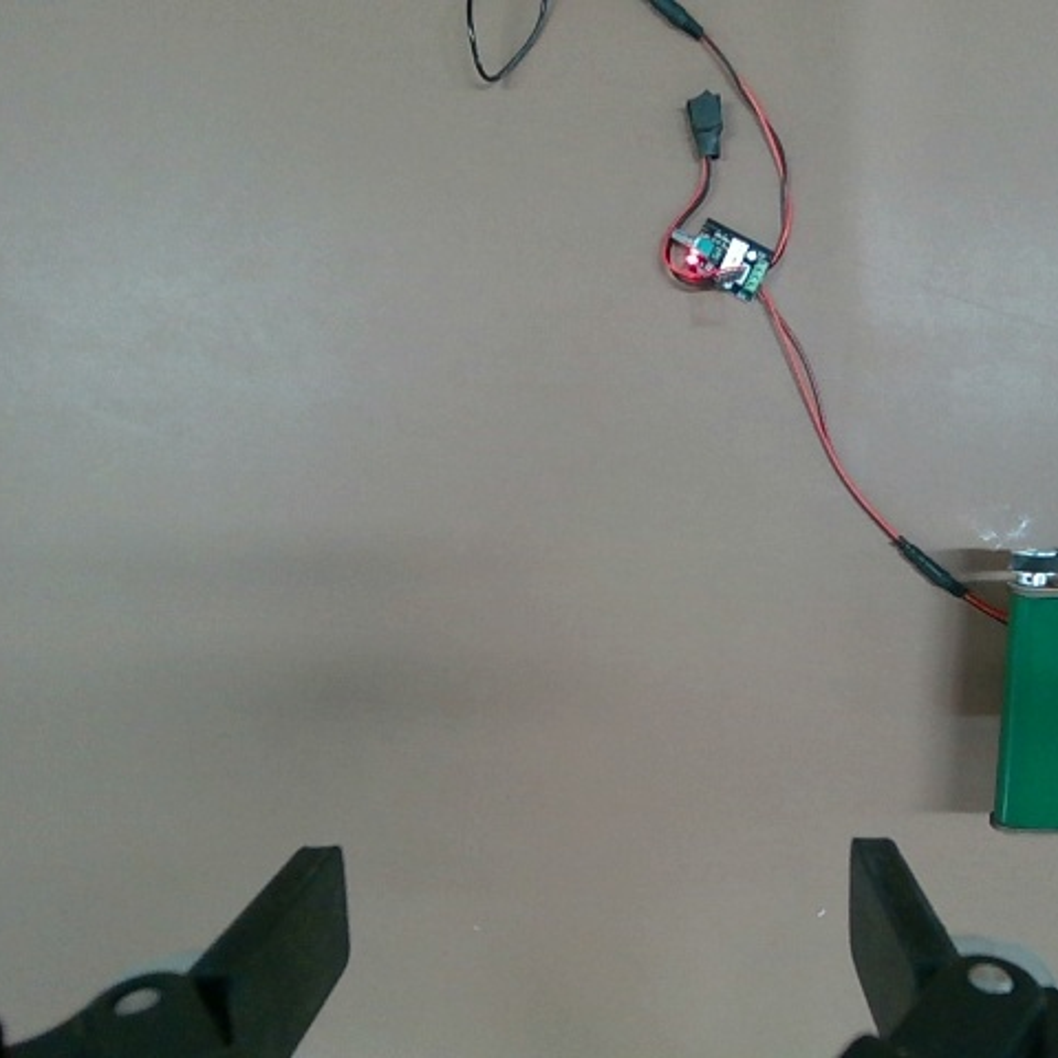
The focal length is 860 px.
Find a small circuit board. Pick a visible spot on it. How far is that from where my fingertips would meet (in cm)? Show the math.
Where the fingertips would meet: at (603, 861), depth ≈ 16.4 cm
Small circuit board: at (721, 252), depth ≈ 54.3 cm
Forward = object depth - fingertip depth = 54.3 - 16.4 = 37.9 cm
Right of the fingertips ≈ 5.1 cm
Down from the fingertips ≈ -24.4 cm
Total distance = √(forward² + right² + down²) = √(37.9² + 5.1² + (-24.4)²) = 45.4 cm
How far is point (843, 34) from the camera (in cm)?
53.4
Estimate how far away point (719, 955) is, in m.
0.621
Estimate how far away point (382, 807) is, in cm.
60.7
